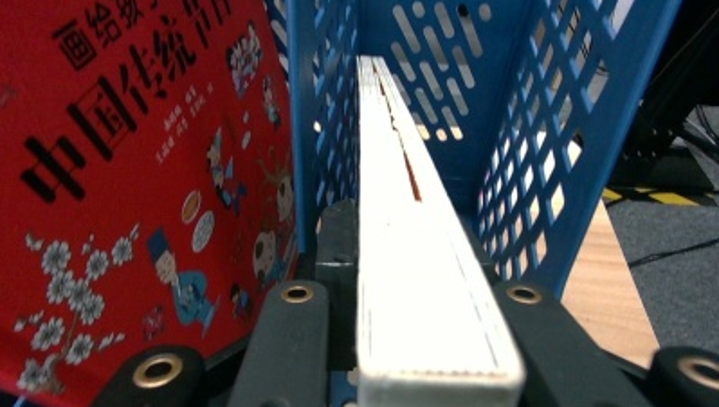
[request] Estimate the camera's range to the red cover seen at (107, 171). (Unit: centimeters) Answer in JSON.
[reply] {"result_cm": 10.0}
[request] Q: distance between point (263, 44) and the red cover seen at (107, 171)? (Unit: centimeters) Answer in JSON.
[reply] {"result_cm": 11.4}
[request] Distance, point (465, 26) to point (150, 391)? (Unit: centimeters) Answer in JSON.
[reply] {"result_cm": 20.3}
